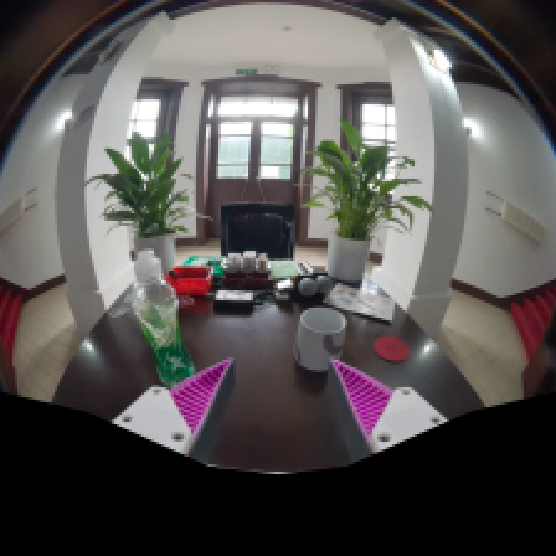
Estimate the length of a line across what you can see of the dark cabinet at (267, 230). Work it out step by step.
Real span ≈ 40.8 cm
Endpoints: (222, 230), (294, 230)
Apparent span = 294 - 222 = 72 px
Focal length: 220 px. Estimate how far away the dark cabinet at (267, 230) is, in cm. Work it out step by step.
Distance = focal length × real span / apparent span = 220 × 40.8 / 72 = 124.7 cm
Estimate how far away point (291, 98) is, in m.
2.868
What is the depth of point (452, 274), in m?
1.189
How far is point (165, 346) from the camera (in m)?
0.282
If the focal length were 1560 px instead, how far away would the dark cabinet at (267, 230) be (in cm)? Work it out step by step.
Distance = focal length × real span / apparent span = 1560 × 40.8 / 72 = 884.0 cm
